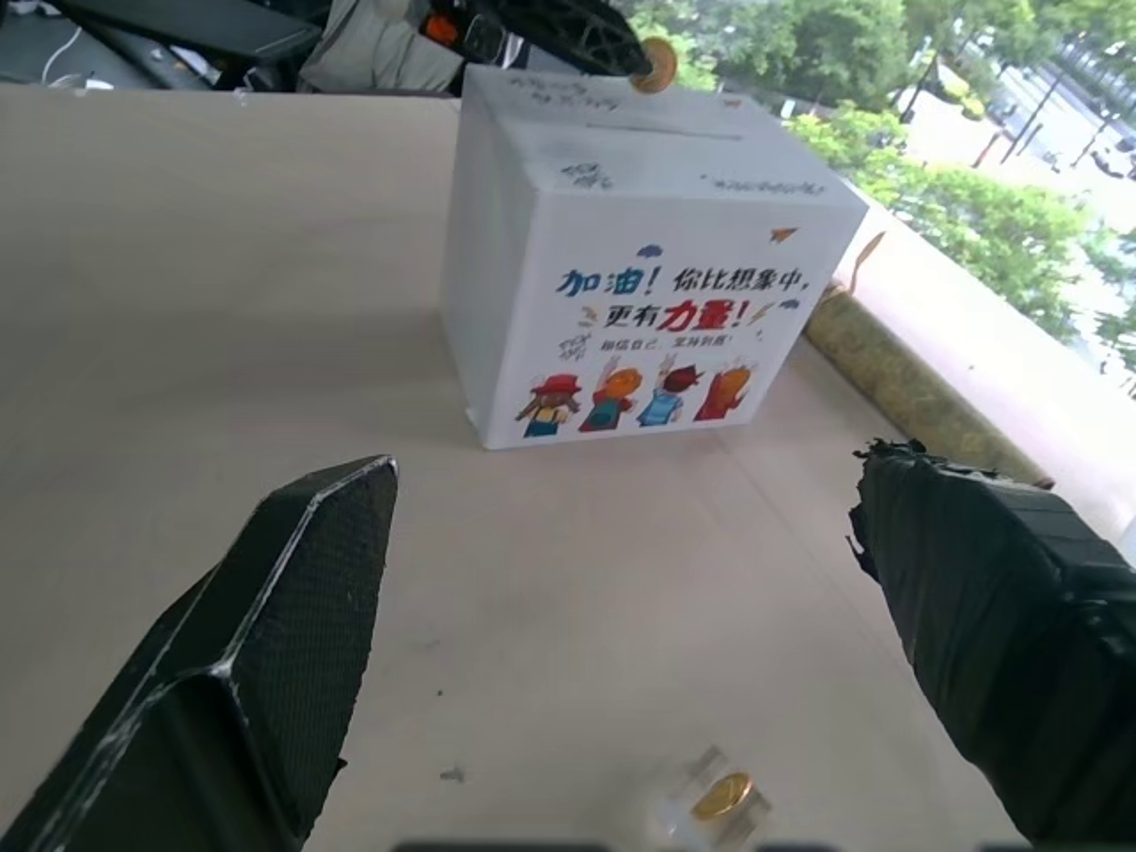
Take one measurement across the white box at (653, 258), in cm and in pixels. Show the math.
Real size ≈ 17.8 cm
Endpoints: (634, 431), (672, 87)
Size in pixels = sqrt((672 - 634)^2 + (431 - 87)^2) = 346 px
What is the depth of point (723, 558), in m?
0.346
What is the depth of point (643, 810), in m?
0.249
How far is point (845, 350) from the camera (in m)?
0.448
